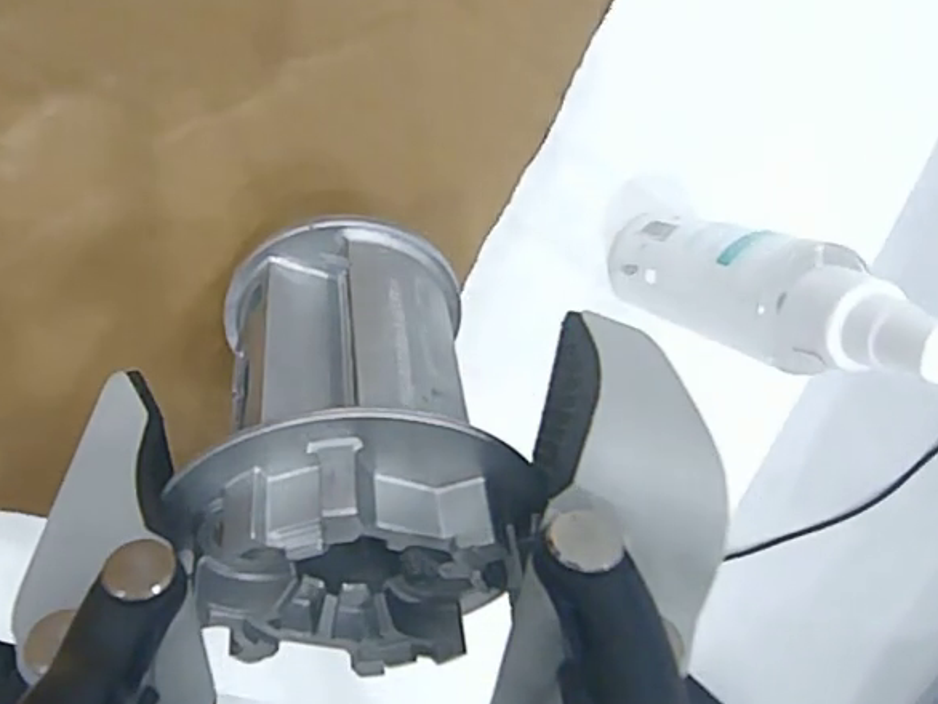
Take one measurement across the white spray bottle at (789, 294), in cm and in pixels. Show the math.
True size: about 3.9 cm
Edges: (775, 368), (801, 239)
Size in the image = sqrt((801 - 775)^2 + (368 - 239)^2) = 132 px
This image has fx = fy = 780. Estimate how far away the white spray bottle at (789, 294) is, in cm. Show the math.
Distance = focal length * true size / size in the image = 780 * 3.9 / 132 = 23.0 cm
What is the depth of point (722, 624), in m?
1.134
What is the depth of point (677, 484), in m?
0.092
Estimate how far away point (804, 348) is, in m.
0.218
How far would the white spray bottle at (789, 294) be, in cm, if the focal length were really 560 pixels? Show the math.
Distance = focal length * true size / size in the image = 560 * 3.9 / 132 = 16.5 cm
